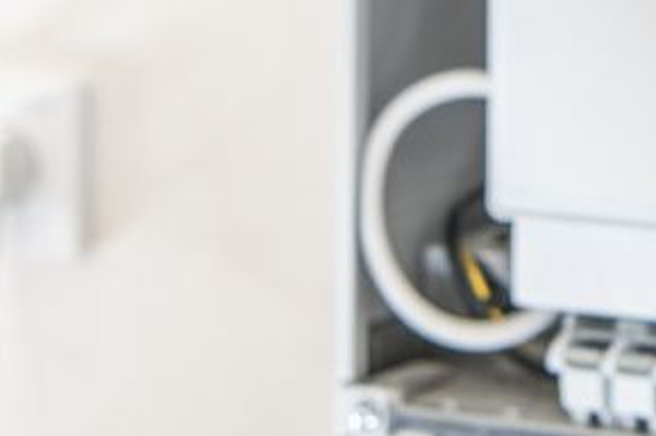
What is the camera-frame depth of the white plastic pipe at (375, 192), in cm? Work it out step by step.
Edges: (421, 78), (497, 353)
True span across the line of sight ≈ 7.9 cm
Span in the image = √((497 - 421)² + (353 - 78)²) = 285 px
Focal length ≈ 3100 px
Distance from the camera = focal length · true span / span in the image = 3100 · 7.9 / 285 = 85.9 cm
